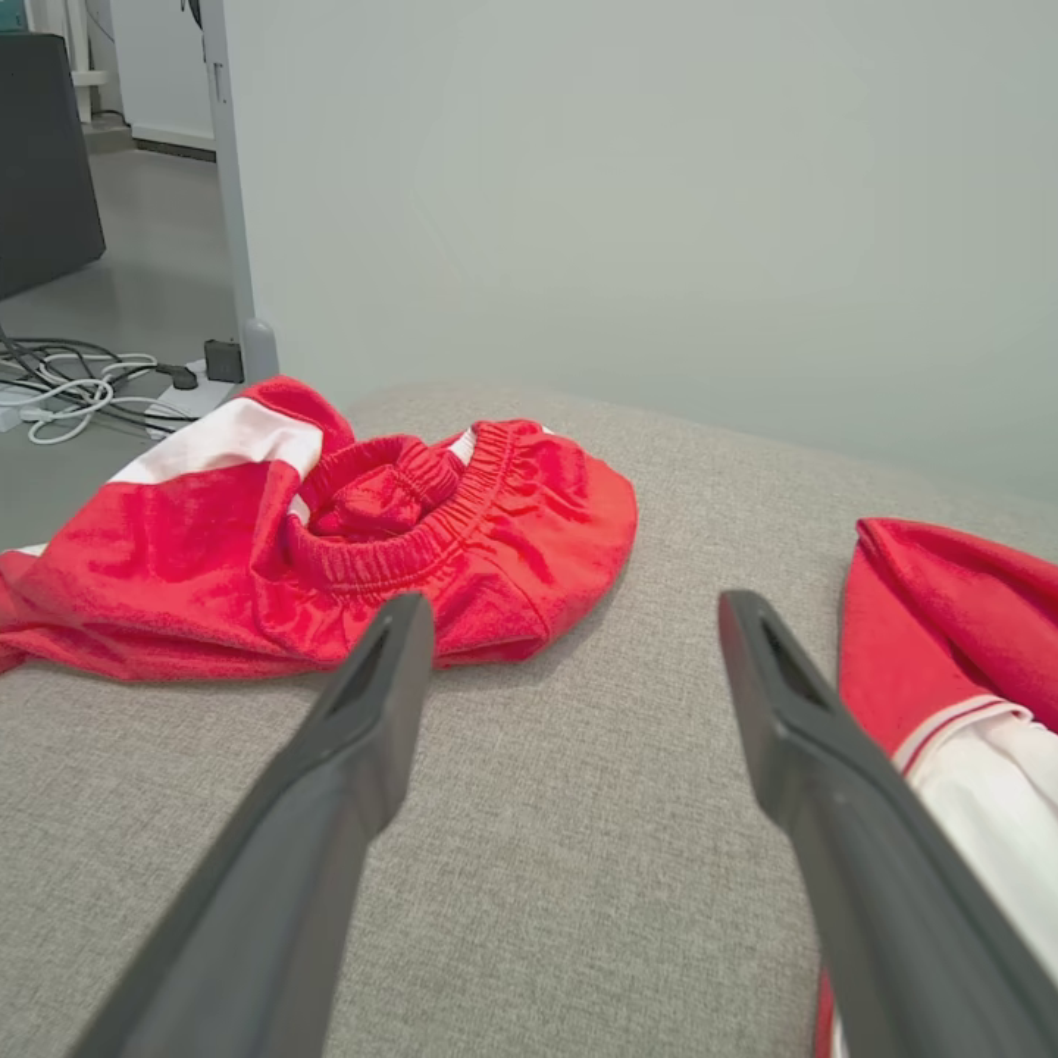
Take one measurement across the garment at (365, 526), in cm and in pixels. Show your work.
Physical span ≈ 22.2 cm
Edge pixels: (58, 532), (635, 521)
Span in the image = √((635 − 58)² + (532 − 521)²) = 577 px
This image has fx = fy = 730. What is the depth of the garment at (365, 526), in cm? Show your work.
Distance from the camera = focal length × physical span / span in the image = 730 × 22.2 / 577 = 28.1 cm
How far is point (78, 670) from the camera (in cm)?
25.6
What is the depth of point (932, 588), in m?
0.289
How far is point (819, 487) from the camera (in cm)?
42.2
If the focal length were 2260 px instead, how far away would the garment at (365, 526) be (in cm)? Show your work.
Distance from the camera = focal length × physical span / span in the image = 2260 × 22.2 / 577 = 87.0 cm
